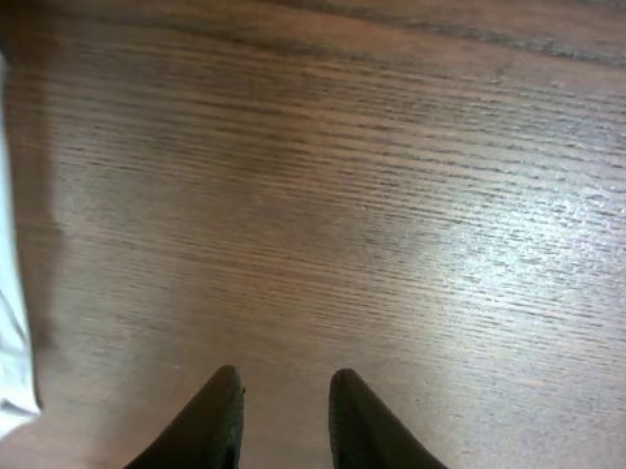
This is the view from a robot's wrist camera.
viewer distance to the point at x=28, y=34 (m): 0.099
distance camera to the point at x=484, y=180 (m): 0.111
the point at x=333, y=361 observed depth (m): 0.162
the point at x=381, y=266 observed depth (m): 0.132
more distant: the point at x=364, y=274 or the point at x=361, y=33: point at x=364, y=274
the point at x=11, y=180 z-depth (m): 0.125
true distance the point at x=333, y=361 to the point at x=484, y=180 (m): 0.088
